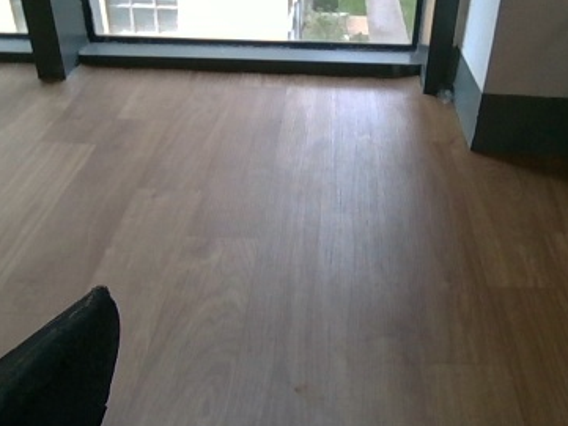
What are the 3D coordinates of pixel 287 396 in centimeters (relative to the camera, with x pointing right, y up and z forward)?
(0.4, -19.6, 68.2)

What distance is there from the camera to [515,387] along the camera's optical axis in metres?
0.683

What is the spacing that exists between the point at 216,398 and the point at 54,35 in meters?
0.979

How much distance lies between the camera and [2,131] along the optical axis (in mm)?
1207

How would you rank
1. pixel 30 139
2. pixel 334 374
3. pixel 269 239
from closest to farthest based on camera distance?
pixel 334 374, pixel 269 239, pixel 30 139

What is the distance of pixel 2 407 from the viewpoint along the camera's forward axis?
0.074m

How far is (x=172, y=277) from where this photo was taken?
0.834 metres

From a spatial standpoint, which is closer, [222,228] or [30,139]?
[222,228]

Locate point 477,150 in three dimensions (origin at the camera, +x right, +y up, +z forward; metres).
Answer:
(0.348, 0.113, 1.109)

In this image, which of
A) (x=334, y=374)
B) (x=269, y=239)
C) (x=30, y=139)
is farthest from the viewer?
(x=30, y=139)

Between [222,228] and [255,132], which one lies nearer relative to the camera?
[222,228]

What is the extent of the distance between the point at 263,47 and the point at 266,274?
81.1 centimetres

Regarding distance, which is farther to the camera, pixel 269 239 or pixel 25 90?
pixel 25 90

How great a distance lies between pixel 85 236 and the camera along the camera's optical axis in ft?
2.996

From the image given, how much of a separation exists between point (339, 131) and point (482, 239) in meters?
0.399

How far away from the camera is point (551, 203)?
961 mm

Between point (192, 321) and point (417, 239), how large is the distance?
33.7cm

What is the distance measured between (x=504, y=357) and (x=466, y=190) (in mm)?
349

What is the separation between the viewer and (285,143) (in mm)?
1148

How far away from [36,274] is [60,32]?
72.5 cm

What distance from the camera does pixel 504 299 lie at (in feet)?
2.589

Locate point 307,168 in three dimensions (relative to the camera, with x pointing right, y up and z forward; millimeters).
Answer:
(41, 76, 1066)

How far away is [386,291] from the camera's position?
2.648ft
